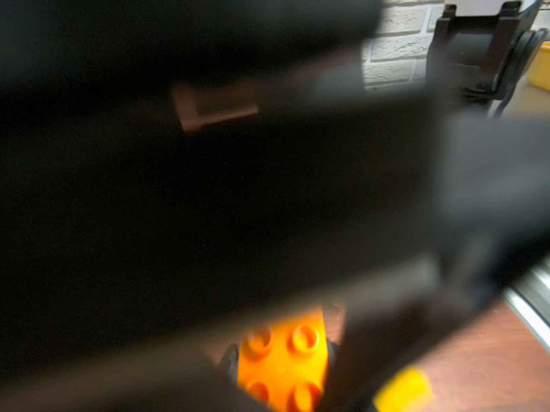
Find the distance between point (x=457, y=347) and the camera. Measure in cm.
13.5cm
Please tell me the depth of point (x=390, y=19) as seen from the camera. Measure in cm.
48.4cm
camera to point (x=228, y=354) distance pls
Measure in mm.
80mm
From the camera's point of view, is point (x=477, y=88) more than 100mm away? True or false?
true
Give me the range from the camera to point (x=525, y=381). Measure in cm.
12.1cm
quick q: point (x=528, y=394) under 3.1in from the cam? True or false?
false
